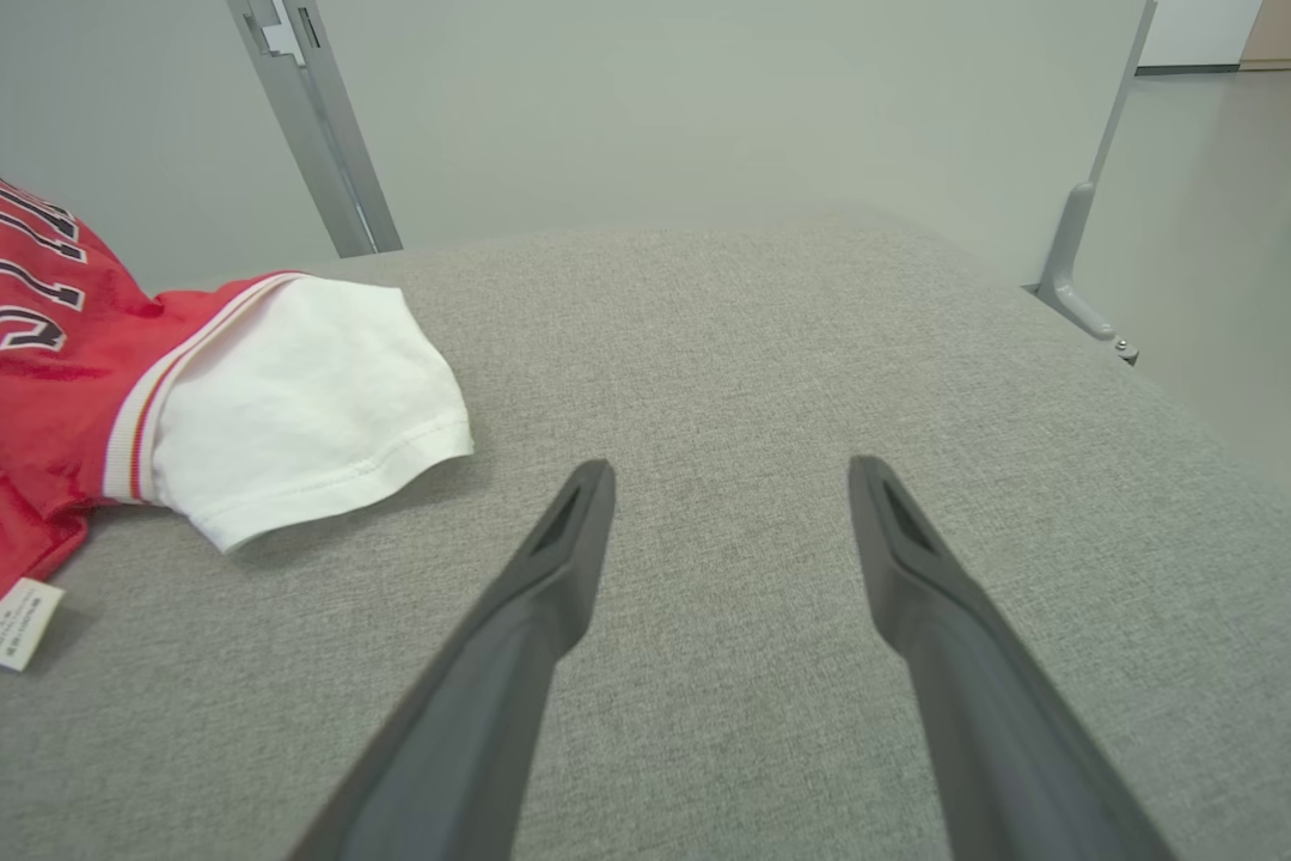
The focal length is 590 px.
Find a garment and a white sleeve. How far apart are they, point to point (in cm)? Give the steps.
Garment: at (245, 404), depth ≈ 20.8 cm
White sleeve: at (313, 408), depth ≈ 21.3 cm
Offset across the image ≈ 2.2 cm
Depth offset = 21.3 - 20.8 = 0.5 cm
Total distance = √(offset across the image² + depth offset²) = √(2.2² + 0.5²) = 2.3 cm
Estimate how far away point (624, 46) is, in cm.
63.8
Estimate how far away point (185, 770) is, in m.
0.15
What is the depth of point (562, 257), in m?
0.39
